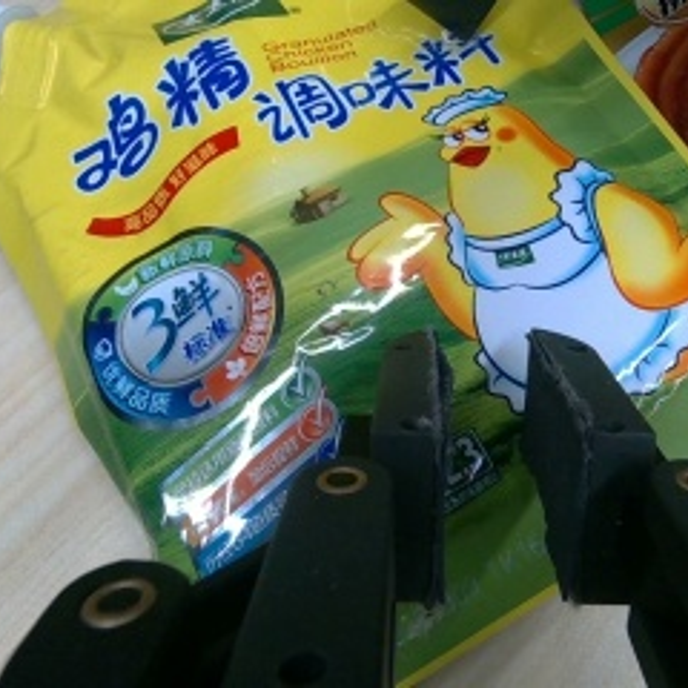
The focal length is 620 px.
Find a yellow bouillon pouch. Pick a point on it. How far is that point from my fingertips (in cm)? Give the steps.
Where the fingertips would meet: at (482, 385), depth ≈ 11.4 cm
Yellow bouillon pouch: at (288, 179), depth ≈ 12.9 cm
Forward = object depth − fingertip depth = 12.9 − 11.4 = 1.5 cm
Right of the fingertips ≈ -3.9 cm
Down from the fingertips ≈ -4.2 cm
Distance = √(forward² + right² + down²) = √(1.5² + (-3.9)² + (-4.2)²) = 5.9 cm
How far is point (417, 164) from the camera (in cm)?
13.1
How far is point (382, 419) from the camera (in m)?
0.07
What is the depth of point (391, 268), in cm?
11.9
